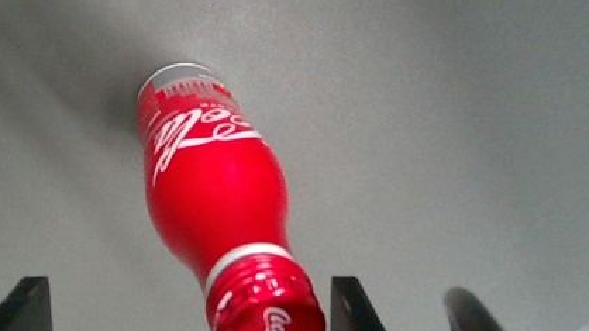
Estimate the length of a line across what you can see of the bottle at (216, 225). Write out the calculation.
Physical span ≈ 4.1 cm
Endpoints: (166, 244), (286, 199)
Span in the image = √((286 - 166)² + (244 - 199)²) = 128 px
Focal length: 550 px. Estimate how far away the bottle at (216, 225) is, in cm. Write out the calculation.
Depth = focal length × physical span / span in the image = 550 × 4.1 / 128 = 17.6 cm
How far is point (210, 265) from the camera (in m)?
0.152
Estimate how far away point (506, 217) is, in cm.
37.2
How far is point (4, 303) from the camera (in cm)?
12.5
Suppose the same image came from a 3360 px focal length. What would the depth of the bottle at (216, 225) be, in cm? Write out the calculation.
Depth = focal length × physical span / span in the image = 3360 × 4.1 / 128 = 107.6 cm
